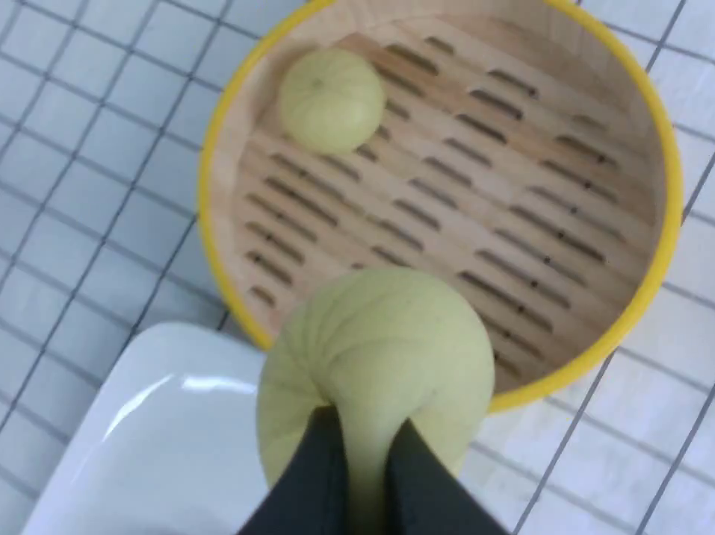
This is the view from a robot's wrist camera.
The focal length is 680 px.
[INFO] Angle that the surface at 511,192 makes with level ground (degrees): 0
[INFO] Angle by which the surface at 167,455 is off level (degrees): 5
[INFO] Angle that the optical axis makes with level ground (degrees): 73
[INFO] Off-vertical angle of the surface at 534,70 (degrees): 65
